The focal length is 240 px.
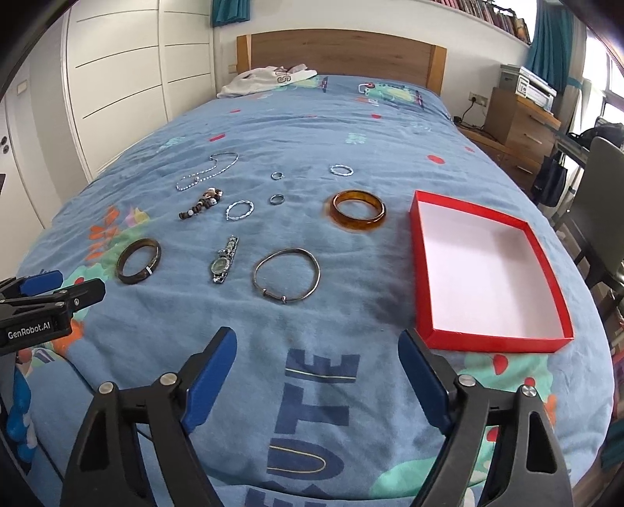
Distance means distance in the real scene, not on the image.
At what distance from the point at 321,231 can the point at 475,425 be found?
10.24 inches

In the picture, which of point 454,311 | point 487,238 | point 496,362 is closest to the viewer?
point 496,362

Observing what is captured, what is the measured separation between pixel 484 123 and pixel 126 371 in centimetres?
235.0

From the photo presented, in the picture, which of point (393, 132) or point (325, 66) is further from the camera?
point (325, 66)

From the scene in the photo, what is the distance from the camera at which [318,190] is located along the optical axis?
1.123 ft

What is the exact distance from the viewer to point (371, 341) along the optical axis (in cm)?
20.0

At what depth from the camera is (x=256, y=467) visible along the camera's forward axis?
0.13 meters

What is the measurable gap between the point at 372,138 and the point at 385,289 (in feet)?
1.58

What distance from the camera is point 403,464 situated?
0.433 feet

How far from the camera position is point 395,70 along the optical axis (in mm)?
1229

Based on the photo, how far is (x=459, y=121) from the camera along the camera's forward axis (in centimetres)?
133.6

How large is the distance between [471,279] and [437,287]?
2.15 inches

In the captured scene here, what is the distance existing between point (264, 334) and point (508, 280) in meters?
0.30

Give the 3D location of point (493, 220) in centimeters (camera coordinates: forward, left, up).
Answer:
(28.9, -26.6, 6.9)

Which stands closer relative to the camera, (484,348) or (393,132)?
(484,348)

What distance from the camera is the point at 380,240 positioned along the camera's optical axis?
0.908ft

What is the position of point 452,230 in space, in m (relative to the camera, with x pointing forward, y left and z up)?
(0.303, -0.193, 0.051)

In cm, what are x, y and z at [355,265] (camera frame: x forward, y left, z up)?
(25.2, -4.0, 0.1)

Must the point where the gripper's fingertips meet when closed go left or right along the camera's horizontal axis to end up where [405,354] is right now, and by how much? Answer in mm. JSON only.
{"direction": "right", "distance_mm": 38}

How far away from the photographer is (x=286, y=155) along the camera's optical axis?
0.43 m

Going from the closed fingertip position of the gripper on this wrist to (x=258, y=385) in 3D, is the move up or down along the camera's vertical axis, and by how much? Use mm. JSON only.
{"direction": "down", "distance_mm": 62}

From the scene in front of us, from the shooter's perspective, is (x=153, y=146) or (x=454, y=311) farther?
(x=153, y=146)

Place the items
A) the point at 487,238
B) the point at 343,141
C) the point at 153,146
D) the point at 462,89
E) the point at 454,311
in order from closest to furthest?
the point at 454,311, the point at 487,238, the point at 343,141, the point at 153,146, the point at 462,89

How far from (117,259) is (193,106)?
5.829 feet

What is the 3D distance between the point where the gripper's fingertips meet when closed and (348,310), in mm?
94

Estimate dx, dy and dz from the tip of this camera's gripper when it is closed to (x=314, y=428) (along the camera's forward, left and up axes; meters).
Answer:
(0.027, 0.004, -0.090)

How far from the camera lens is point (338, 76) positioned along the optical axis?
1164 millimetres
